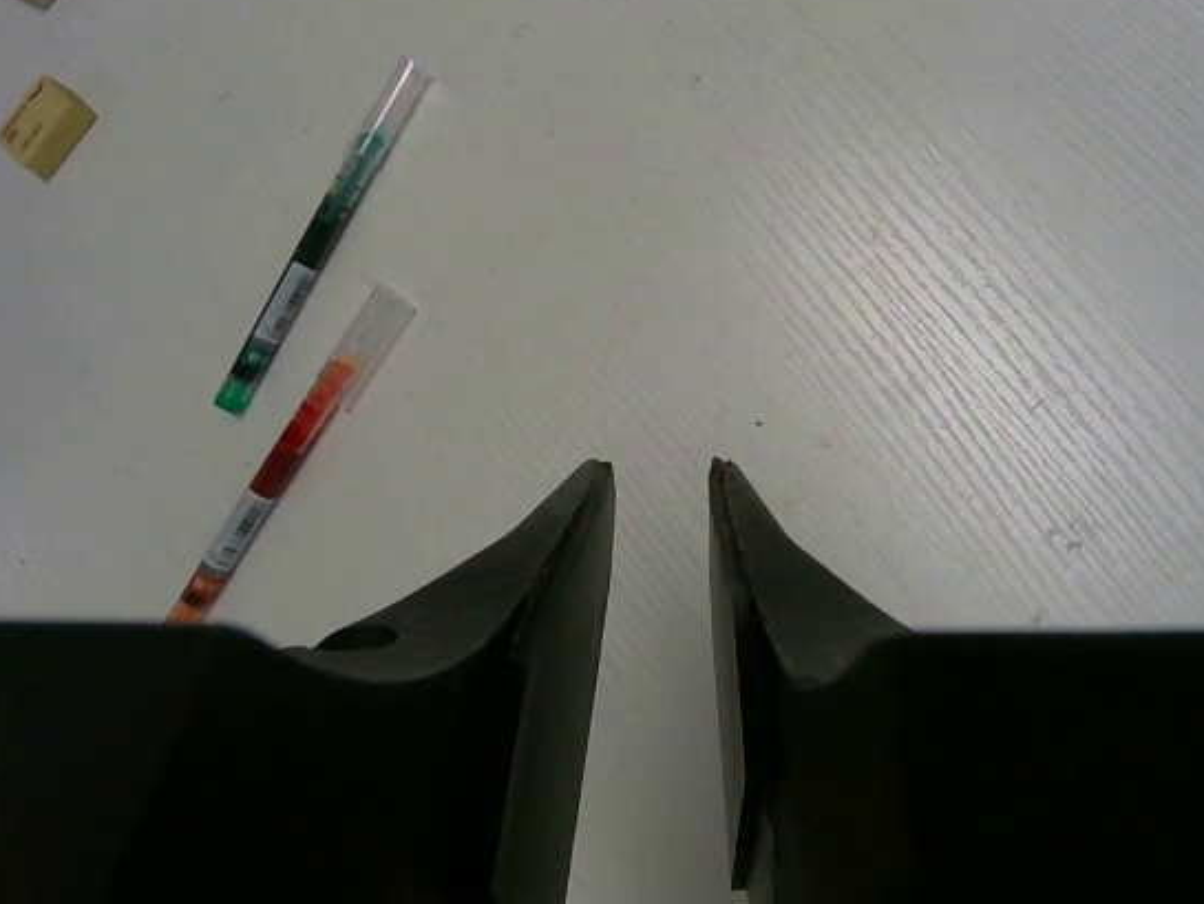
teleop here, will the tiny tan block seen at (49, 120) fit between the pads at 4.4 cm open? Yes
